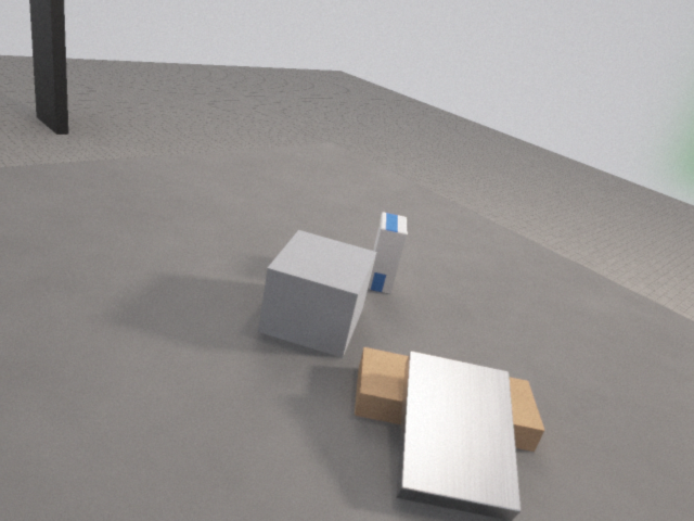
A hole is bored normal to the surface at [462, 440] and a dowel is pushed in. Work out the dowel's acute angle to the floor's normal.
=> 18 degrees
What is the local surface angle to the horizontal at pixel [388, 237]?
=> 89 degrees
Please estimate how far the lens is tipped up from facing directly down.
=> 63 degrees
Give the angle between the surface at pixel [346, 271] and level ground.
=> 0 degrees
